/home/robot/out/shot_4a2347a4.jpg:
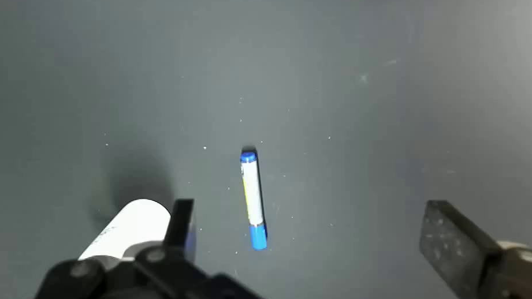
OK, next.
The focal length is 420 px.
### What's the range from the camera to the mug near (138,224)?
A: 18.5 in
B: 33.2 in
A

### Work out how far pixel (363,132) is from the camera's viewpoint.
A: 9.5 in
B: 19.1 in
B

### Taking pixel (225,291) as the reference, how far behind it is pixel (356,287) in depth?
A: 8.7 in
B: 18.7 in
B

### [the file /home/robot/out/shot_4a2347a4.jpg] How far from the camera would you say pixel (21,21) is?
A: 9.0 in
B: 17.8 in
B

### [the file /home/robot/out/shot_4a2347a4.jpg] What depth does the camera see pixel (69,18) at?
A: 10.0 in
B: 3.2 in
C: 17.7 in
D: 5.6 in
C

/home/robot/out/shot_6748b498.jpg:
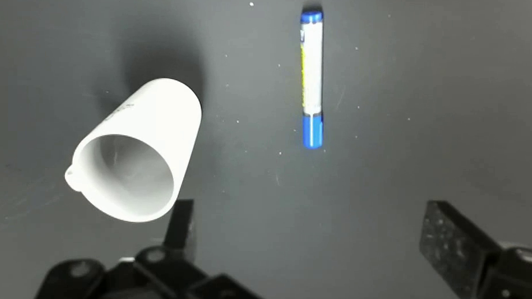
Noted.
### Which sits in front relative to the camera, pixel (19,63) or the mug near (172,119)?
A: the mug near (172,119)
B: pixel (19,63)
A

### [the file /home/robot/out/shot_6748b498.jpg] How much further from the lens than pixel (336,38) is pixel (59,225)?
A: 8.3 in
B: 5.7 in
B

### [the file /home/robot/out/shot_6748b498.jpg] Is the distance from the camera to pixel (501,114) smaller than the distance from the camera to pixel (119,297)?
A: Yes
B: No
B

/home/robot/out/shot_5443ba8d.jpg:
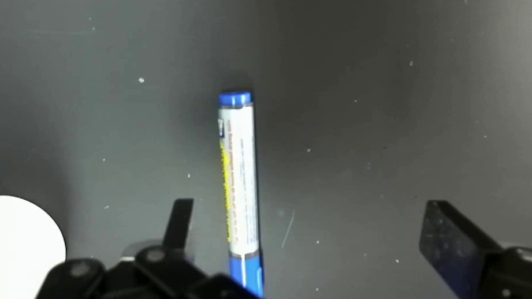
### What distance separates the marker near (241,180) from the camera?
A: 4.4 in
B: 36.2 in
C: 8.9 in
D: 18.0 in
C

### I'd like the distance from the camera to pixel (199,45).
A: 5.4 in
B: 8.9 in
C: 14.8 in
B

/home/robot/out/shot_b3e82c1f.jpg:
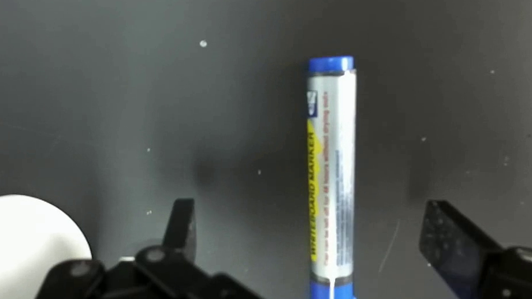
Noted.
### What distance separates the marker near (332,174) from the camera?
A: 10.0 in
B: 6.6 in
B

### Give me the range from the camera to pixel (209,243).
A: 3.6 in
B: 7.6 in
B

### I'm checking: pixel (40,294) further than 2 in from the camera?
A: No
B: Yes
B

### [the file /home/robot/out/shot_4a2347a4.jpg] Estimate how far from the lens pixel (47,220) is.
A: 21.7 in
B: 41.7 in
A

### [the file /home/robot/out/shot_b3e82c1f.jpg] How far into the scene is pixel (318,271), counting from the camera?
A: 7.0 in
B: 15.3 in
A

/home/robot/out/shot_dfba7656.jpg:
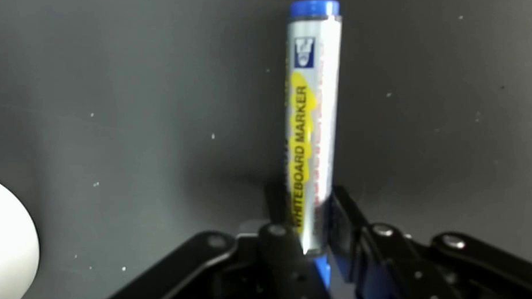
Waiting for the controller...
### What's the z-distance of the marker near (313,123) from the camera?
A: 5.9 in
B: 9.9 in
A

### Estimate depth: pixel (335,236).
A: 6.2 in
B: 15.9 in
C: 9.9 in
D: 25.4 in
A

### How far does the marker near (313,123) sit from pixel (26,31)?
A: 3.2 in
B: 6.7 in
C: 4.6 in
C

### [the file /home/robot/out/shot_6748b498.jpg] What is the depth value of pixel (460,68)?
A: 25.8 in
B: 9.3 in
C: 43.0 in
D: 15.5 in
D

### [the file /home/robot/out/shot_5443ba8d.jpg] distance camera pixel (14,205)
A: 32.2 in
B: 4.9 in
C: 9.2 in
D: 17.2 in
C

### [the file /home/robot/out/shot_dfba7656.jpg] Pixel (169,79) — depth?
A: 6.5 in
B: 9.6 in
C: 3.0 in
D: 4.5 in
A

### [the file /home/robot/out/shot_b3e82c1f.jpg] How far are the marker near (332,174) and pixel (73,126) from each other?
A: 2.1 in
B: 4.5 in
B

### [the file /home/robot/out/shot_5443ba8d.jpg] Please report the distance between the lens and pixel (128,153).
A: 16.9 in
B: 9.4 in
B

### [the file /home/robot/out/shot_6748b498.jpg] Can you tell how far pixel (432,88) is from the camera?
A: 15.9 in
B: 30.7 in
A

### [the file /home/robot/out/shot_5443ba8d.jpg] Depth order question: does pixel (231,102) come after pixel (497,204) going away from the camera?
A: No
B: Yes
A

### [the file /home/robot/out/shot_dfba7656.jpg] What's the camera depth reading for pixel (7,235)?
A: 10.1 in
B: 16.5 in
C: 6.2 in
C

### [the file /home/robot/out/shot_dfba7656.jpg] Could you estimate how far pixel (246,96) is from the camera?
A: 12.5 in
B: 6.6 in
B

